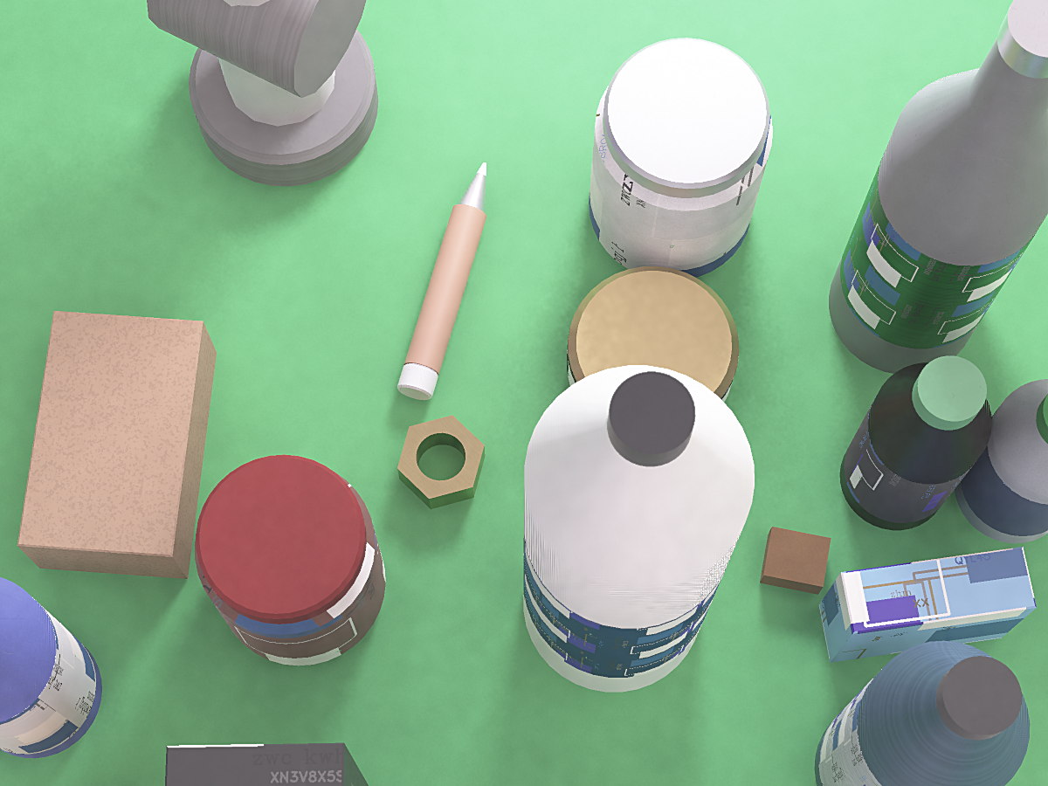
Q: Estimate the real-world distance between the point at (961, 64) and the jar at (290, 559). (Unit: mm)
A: 462 mm.
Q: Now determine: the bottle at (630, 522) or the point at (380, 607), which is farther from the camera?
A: The point at (380, 607).
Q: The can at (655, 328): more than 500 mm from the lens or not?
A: Yes.
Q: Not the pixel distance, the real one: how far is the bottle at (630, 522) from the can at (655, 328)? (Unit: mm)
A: 279 mm.
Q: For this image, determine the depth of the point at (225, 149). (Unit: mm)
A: 1031 mm.
